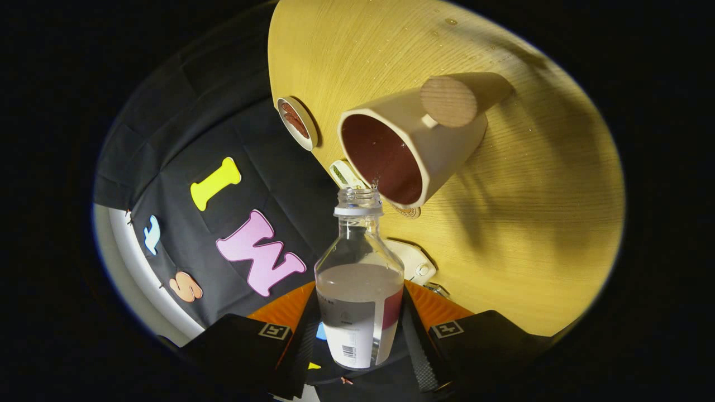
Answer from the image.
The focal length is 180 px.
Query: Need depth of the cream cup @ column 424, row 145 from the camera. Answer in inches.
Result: 3.7 in.
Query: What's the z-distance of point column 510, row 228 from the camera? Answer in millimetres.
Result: 196 mm.
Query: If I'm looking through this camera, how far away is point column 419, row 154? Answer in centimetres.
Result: 9.3 cm.
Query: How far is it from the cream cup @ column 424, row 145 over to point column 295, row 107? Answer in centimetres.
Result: 44.8 cm.
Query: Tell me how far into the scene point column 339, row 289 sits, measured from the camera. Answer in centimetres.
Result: 9.2 cm.
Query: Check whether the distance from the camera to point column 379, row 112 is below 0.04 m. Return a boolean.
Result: False
